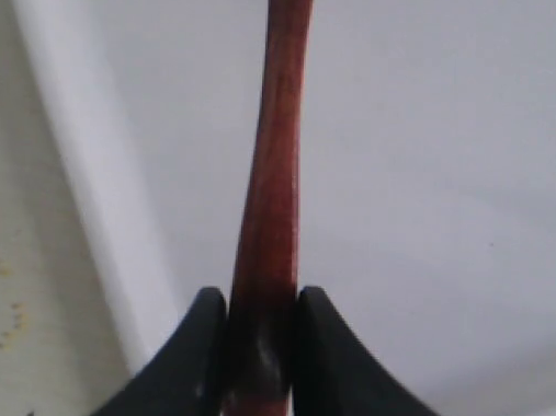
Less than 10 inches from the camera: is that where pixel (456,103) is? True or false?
true

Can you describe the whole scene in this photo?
A long, smooth, reddish-brown object runs down the middle of the view, with its lower end between two black gripper fingers. Behind it is a large, plain white surface with a raised edge, and a beige surface shows at the left. The picture is rather blurry.

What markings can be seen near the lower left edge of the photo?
There are small yellowish marks arranged in a curve.

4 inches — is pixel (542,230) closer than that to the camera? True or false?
false

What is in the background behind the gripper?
A white, tray-like surface

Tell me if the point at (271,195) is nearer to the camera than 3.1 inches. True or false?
false

